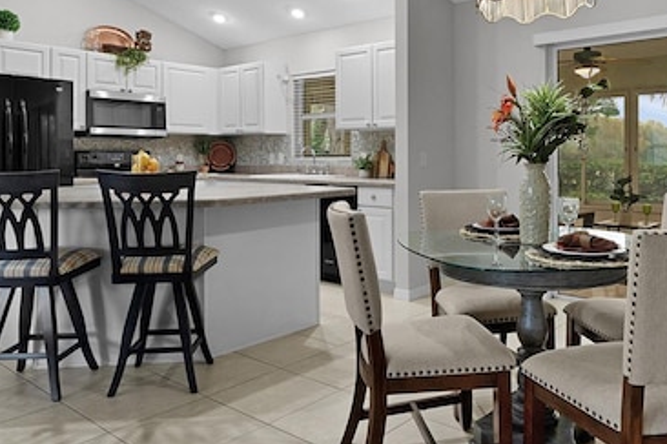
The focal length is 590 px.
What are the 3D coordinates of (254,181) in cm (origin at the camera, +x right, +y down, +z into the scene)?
(-72, -40, 569)

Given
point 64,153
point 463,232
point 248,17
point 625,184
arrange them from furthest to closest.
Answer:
1. point 248,17
2. point 64,153
3. point 625,184
4. point 463,232

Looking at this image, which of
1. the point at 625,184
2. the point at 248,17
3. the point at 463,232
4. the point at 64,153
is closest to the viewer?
the point at 463,232

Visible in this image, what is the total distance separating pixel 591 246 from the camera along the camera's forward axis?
201 cm

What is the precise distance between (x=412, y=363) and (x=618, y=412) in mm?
644

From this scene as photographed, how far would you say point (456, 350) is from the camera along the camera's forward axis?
1.98 metres

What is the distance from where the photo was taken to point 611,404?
1554 mm

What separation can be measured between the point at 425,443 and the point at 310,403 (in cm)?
64

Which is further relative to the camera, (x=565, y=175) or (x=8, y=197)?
(x=565, y=175)

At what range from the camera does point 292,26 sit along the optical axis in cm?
610

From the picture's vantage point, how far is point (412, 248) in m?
2.25

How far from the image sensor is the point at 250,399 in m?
2.89

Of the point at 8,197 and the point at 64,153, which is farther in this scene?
the point at 64,153

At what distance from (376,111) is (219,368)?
275 cm

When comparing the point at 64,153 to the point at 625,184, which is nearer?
the point at 625,184

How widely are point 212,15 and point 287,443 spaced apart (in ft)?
16.3

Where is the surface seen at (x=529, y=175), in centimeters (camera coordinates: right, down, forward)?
(79, -19, 229)

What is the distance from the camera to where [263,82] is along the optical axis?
629cm

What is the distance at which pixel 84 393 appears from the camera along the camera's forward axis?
3.04 m

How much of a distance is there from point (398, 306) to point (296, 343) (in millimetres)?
1038

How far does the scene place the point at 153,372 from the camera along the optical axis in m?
3.29

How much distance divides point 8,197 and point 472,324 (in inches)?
88.2

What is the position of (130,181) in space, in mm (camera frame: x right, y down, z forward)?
(-903, -195, 2799)
